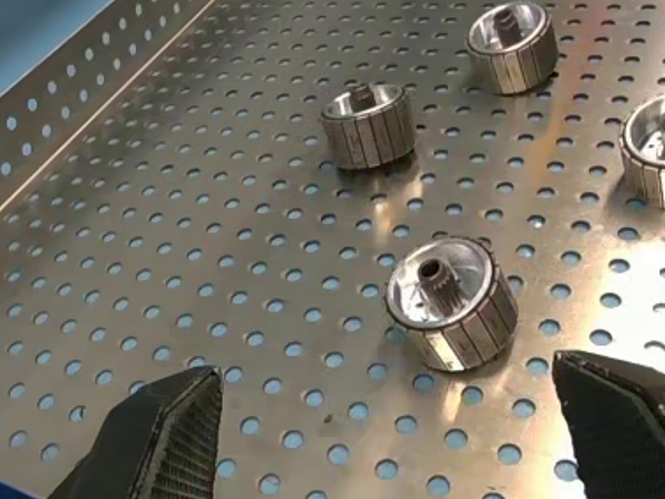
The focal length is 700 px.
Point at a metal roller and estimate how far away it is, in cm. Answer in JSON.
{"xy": [448, 295], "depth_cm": 23.0}
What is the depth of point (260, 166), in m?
0.352
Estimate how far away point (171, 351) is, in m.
0.280
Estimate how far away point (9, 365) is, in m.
0.297
